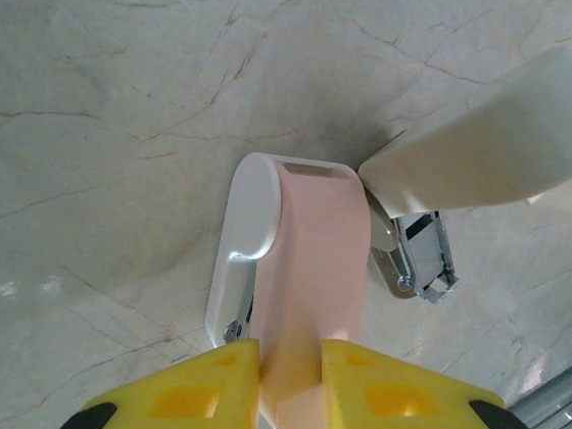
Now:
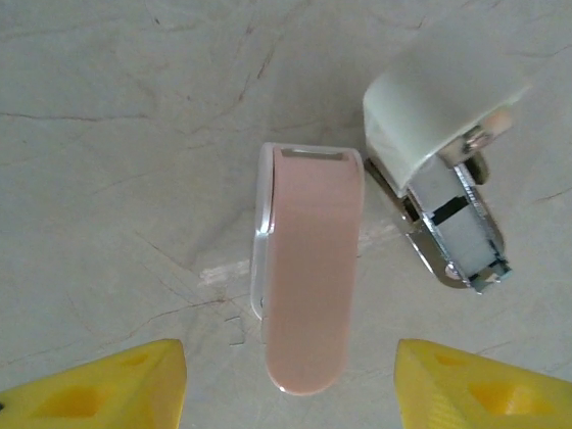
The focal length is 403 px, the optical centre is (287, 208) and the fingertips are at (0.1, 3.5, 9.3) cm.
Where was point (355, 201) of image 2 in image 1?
[365, 223]
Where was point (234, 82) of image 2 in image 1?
[207, 81]
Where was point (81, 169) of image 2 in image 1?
out of view
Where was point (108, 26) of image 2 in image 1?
out of view
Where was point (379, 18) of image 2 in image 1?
[361, 29]
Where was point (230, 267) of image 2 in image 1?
[182, 299]
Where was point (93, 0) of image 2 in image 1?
out of view
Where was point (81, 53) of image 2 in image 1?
out of view
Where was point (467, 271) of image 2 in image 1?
[422, 282]
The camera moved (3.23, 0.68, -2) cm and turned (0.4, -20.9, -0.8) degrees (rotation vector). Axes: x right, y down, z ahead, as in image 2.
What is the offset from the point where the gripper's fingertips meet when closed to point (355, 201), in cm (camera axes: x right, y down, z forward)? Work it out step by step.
Match in image 1: (365, 223)
Lens distortion: small
Without the rotation = (365, 223) rotated by (-0.4, 20.9, 0.8) degrees = (537, 231)
Shift in x = 537 - 355 = 182 px
Pixels from centre = 537 - 287 = 250 px
Depth = (focal length * move right - pixels from centre * move ahead) / shift = (403 * 3.23 - 250 * (-2)) / 182 = (1301.69 - (-500)) / 182 = 1801.69 / 182 = 9.9 cm
Right of the camera = (x - centre x) * depth / focal length = (355 - 287) * 9.9 / 403 = 1.7 cm
Down from the camera = (y - centre y) * depth / focal length = (201 - 208) * 9.9 / 403 = -0.2 cm
From the fingertips = (right, down, depth) - fingertips = (1.7, -0.2, 9.9) - (0.1, 3.5, 9.3) = (1.6, -3.7, 0.6) cm
Would the fingertips close on that exact spot? no
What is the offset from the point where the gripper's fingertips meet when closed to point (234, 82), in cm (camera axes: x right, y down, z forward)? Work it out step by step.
Match in image 1: (207, 81)
Lens distortion: small
Without the rotation = (207, 81) rotated by (-0.4, 20.9, 0.8) degrees = (357, 85)
Shift in x = 357 - 234 = 123 px
Pixels from centre = 357 - 287 = 70 px
Depth = (focal length * move right - pixels from centre * move ahead) / shift = (403 * 3.23 - 70 * (-2)) / 123 = (1301.69 - (-140)) / 123 = 1441.69 / 123 = 11.7 cm
Right of the camera = (x - centre x) * depth / focal length = (234 - 287) * 11.7 / 403 = -1.5 cm
Down from the camera = (y - centre y) * depth / focal length = (82 - 208) * 11.7 / 403 = -3.7 cm
From the fingertips = (right, down, depth) - fingertips = (-1.5, -3.7, 11.7) - (0.1, 3.5, 9.3) = (-1.6, -7.2, 2.4) cm
Would the fingertips close on that exact spot? no
